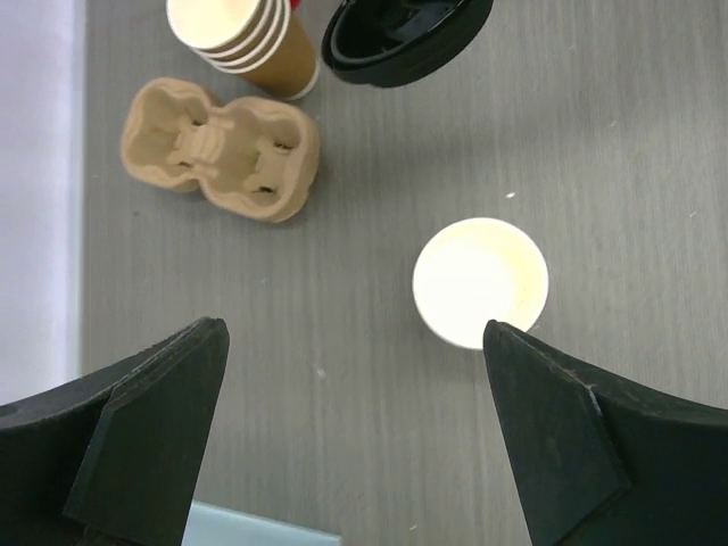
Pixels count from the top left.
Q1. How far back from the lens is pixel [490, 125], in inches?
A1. about 15.5 in

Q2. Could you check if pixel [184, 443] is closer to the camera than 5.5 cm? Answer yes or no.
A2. no

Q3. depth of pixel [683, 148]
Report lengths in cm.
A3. about 34.4 cm

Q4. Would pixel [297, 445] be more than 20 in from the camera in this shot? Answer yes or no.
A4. no

